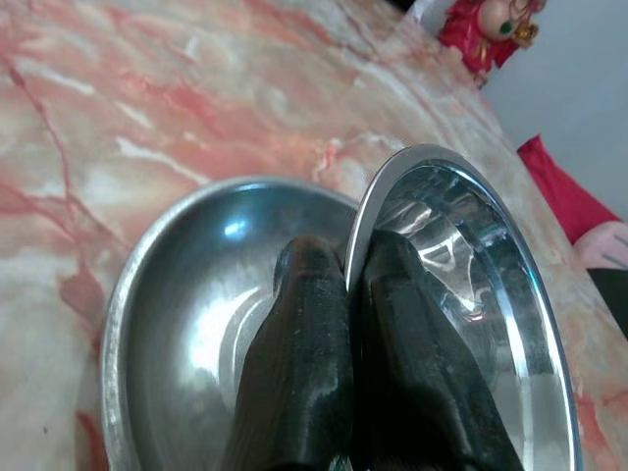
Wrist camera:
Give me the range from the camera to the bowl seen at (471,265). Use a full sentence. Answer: From the viewpoint of this photo, the bowl seen at (471,265) is 17.9 centimetres away.
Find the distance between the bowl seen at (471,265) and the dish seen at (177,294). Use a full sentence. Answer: In the real scene, the bowl seen at (471,265) and the dish seen at (177,294) are separated by 12.8 centimetres, point to point.
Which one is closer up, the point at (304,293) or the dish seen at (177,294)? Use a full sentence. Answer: Of the point at (304,293) and the dish seen at (177,294), nearest the camera position is the point at (304,293).
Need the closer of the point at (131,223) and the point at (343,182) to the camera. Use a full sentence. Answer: Of the point at (131,223) and the point at (343,182), the shallower in depth is the point at (131,223).
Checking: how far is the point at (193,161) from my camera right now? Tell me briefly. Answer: The depth at the point at (193,161) is 23.0 centimetres.
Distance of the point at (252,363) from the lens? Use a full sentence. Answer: The camera sees the point at (252,363) at a depth of 6.1 centimetres.
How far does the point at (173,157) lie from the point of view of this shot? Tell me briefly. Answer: The depth of the point at (173,157) is 22.2 centimetres.
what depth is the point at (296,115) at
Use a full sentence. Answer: From the viewpoint of this photo, the point at (296,115) is 32.3 centimetres away.
